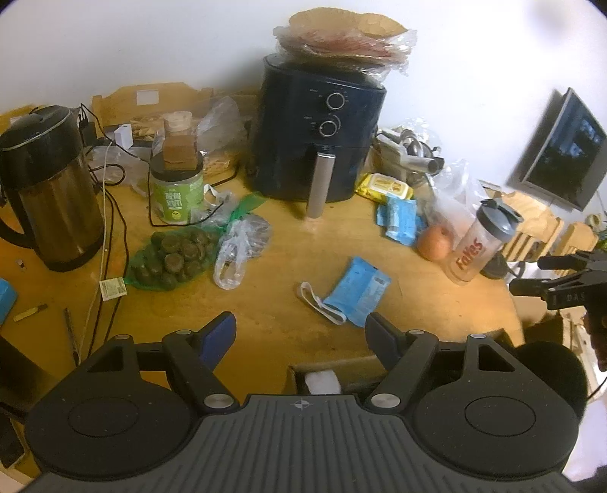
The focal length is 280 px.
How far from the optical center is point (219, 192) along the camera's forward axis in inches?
22.86

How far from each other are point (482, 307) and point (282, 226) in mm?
461

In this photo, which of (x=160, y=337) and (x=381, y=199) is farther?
(x=381, y=199)

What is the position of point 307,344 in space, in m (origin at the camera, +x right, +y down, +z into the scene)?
(0.010, 0.136, 0.394)

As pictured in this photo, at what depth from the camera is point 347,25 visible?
33.1cm

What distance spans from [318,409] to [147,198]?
600 millimetres

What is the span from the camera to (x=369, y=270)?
49.6 cm

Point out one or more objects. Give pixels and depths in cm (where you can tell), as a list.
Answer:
- kettle [49,186]
- blue soft wipes pack [356,293]: 45.7 cm
- green jar [176,189]: 43.9 cm
- wooden table [273,322]: 40.8 cm

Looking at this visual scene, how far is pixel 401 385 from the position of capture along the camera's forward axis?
64 mm

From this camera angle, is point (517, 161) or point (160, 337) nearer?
point (160, 337)

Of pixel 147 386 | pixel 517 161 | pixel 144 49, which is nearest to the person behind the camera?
pixel 147 386

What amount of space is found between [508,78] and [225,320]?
4.087ft

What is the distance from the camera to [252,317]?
40.6 cm

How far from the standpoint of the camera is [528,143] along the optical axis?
929 millimetres

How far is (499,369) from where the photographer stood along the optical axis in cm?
6.5

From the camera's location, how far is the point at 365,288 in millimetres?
467

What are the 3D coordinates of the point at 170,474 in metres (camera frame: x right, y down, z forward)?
(-0.024, 0.041, 0.035)

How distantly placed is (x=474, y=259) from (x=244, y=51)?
79.7 centimetres
